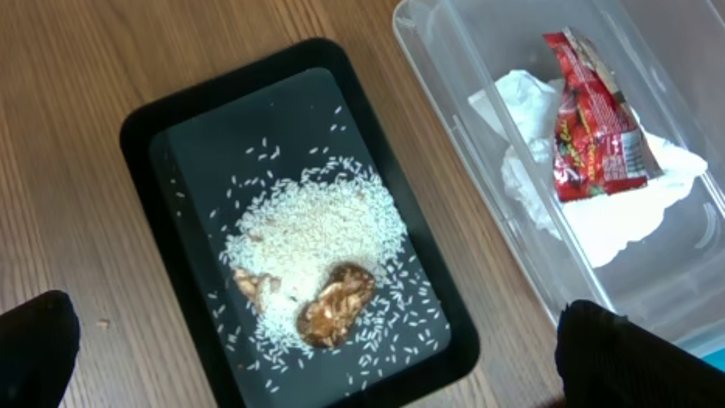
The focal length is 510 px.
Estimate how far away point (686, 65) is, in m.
0.403
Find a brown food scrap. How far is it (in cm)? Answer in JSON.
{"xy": [329, 314], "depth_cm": 38.1}
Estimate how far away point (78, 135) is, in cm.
41.6
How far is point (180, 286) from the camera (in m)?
0.389
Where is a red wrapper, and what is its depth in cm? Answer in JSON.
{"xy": [603, 157], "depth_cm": 36.0}
